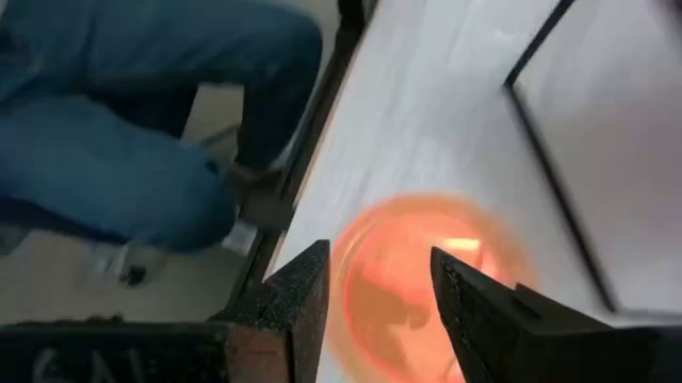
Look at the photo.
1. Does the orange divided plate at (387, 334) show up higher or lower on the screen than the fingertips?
lower
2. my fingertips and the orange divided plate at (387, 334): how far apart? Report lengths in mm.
168
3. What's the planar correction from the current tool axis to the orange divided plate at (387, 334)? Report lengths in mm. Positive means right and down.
22, 130
